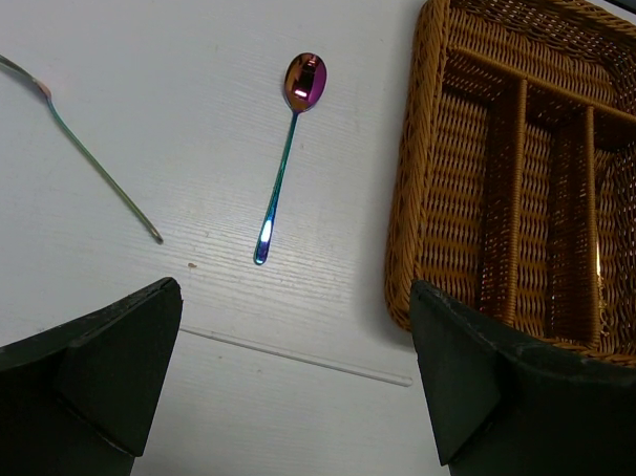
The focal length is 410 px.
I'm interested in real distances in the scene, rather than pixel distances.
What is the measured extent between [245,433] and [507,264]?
27.1cm

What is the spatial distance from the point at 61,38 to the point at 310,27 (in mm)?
236

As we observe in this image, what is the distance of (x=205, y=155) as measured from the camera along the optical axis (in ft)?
1.214

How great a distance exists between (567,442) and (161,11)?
1.488 feet

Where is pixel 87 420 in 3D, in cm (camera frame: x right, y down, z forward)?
(-5.0, 4.0, 8.6)

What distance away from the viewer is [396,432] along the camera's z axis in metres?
0.362

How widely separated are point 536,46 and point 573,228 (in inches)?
9.29

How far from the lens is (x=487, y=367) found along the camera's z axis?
0.084 m

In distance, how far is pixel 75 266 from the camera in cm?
32.1

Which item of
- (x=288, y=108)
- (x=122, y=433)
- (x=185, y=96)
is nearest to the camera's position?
(x=122, y=433)

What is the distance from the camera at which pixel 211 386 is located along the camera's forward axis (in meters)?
0.329

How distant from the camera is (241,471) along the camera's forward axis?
12.66 inches

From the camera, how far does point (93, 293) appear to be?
32.1 centimetres

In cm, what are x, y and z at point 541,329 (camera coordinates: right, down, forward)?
(22.3, 9.2, 41.4)

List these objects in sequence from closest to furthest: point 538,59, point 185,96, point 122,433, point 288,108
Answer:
point 122,433 < point 185,96 < point 288,108 < point 538,59

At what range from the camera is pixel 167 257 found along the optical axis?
0.342 meters

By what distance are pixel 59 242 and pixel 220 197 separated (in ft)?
0.440

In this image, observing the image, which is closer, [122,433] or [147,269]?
[122,433]

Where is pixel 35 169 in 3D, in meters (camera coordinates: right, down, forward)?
(-0.231, -0.056, 0.328)

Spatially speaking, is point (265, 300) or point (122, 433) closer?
point (122, 433)

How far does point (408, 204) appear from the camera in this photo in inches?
13.77

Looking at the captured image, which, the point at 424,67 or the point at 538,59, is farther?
the point at 538,59

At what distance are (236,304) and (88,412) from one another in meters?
0.264
